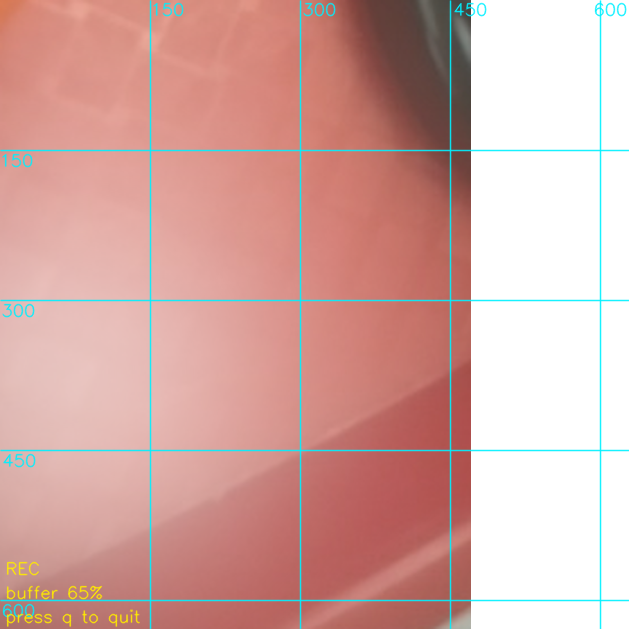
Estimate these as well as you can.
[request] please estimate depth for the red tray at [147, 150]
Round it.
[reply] 8 cm
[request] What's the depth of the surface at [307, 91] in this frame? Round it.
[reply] 8 cm
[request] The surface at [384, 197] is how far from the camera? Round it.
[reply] 9 cm
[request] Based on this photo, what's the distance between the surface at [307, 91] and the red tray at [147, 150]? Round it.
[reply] 2 cm
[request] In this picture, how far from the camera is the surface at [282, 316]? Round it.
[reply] 9 cm
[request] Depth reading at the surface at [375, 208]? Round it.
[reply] 9 cm
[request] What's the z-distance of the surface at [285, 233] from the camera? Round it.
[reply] 9 cm
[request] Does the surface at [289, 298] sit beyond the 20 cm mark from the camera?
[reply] no
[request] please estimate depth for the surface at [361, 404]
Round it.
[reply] 10 cm
